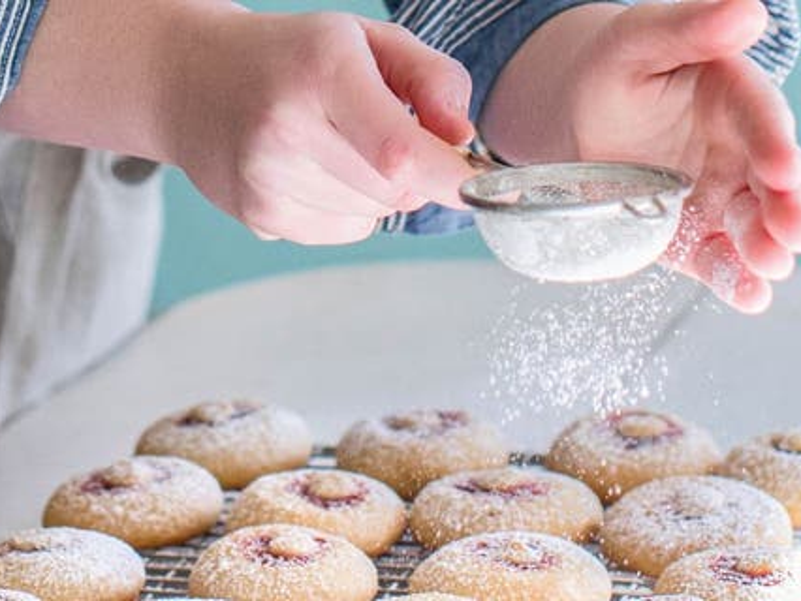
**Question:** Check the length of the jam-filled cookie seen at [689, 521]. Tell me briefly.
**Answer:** Estimated 6.5 centimetres.

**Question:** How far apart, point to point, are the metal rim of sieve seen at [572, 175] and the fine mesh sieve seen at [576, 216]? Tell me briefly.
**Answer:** Around 4.3 centimetres, point to point.

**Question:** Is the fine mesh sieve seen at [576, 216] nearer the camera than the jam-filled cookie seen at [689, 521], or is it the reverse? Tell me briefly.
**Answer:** Going with the fine mesh sieve.

